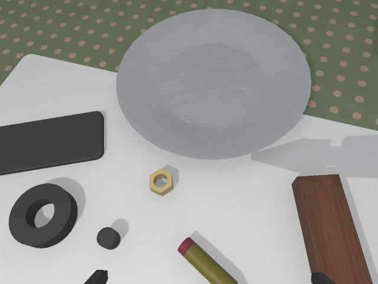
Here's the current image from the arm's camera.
The scene depth at the nut @ x=158, y=176 is 13.4 inches.
The plate @ x=213, y=84 appears at a camera distance of 15.9 inches.
The distance of the nut @ x=158, y=176 from the cap @ x=108, y=238 is about 3.4 inches.
